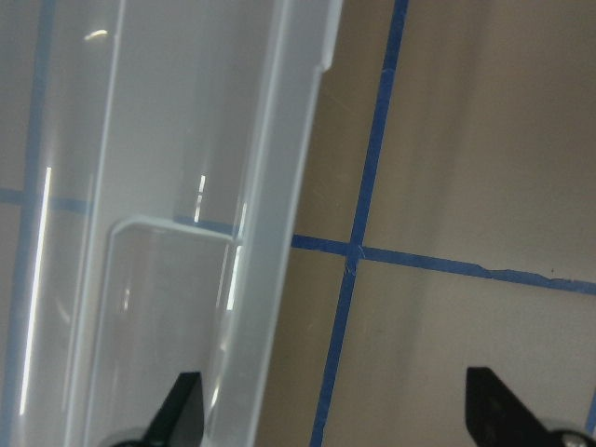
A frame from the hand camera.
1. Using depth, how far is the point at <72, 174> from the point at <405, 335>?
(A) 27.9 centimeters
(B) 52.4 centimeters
A
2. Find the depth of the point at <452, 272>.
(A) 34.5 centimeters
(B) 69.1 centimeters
A
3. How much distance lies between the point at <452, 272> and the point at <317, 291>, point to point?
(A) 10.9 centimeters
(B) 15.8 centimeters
A
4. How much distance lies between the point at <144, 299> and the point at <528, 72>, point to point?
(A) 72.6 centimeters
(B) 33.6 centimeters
B
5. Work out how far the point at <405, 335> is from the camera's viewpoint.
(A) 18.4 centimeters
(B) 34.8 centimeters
B
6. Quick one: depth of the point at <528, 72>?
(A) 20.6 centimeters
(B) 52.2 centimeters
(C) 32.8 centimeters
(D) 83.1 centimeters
C
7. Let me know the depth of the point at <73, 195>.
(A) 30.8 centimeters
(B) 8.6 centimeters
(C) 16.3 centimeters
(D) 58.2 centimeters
A
